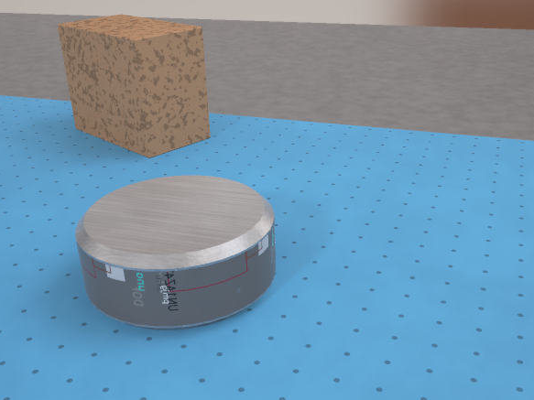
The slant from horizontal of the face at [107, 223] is 0 degrees.
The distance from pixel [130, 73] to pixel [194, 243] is 0.201 metres.
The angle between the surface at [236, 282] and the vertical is 0 degrees.
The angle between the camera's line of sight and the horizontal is 25 degrees.
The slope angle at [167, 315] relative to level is 90 degrees.
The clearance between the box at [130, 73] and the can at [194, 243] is 0.116 metres.
